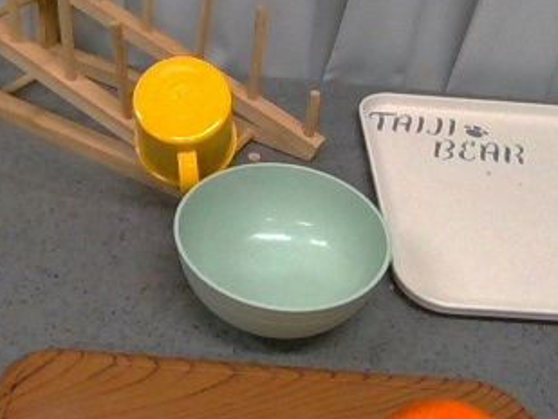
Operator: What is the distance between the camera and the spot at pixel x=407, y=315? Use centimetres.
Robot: roughly 49.9 cm
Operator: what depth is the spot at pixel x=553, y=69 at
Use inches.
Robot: roughly 28.8 in
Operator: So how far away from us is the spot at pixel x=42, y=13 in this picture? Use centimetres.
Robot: roughly 64.4 cm
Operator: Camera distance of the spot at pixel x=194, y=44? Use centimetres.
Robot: roughly 70.4 cm
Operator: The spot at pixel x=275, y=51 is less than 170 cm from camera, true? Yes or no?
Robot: yes
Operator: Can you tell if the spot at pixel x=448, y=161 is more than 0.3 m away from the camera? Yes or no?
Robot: yes
